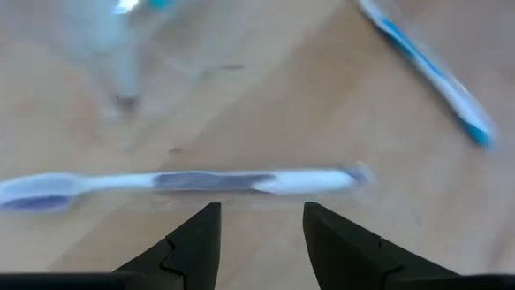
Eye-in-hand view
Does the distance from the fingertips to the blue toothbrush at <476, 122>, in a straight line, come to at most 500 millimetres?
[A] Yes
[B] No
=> A
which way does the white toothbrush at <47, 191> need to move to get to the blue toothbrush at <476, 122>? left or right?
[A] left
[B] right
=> B
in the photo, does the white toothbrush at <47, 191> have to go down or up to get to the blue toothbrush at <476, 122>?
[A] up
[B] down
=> A
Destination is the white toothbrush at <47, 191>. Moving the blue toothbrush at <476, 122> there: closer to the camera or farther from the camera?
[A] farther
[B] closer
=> B
